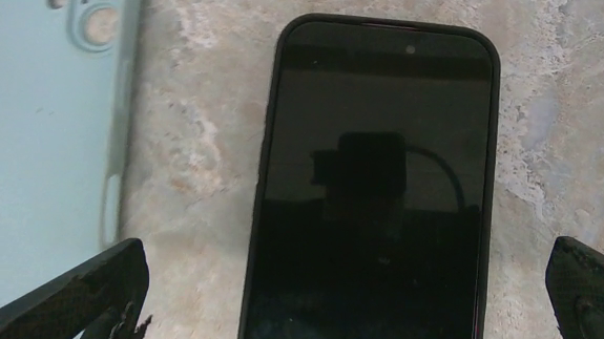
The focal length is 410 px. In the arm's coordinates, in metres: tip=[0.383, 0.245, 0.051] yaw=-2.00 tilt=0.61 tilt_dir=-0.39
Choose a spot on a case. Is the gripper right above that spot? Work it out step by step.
Case: at (58, 102)
Spot straight below the gripper: (351, 240)
Offset right in the picture: about -0.105 m
Offset up in the picture: about 0.047 m
Picture right, in the arm's axes = (cos(yaw), sin(yaw)) = (cos(-2.00), sin(-2.00)) = (-0.416, -0.909)
Picture up, in the arm's axes = (-sin(yaw), cos(yaw)) = (0.909, -0.416)
Move = offset right * picture right + offset up * picture up = -0.105 * (-0.416, -0.909) + 0.047 * (0.909, -0.416) = (0.086, 0.076) m
Goal = tip + move = (0.383, 0.245) + (0.086, 0.076) = (0.469, 0.321) m
Distance to move = sqrt(0.086^2 + 0.076^2) = 0.115 m
Lined up (within 0.02 m)? 0.115 >= 0.02, so no
